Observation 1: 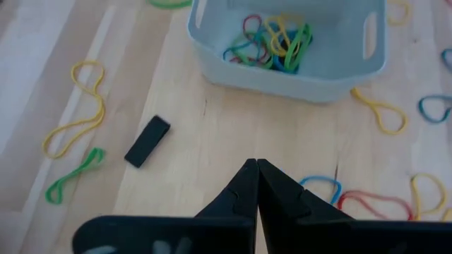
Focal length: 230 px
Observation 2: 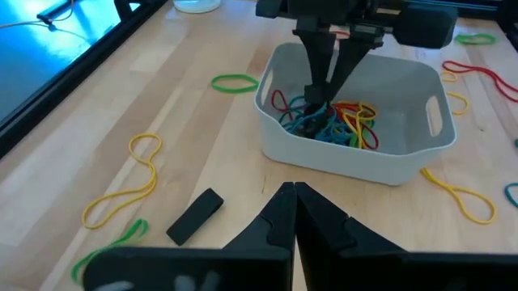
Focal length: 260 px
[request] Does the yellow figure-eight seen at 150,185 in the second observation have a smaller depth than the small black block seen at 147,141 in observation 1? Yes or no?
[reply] no
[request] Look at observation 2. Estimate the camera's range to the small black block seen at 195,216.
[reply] about 257 mm
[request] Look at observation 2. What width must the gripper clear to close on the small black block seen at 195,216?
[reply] about 21 mm
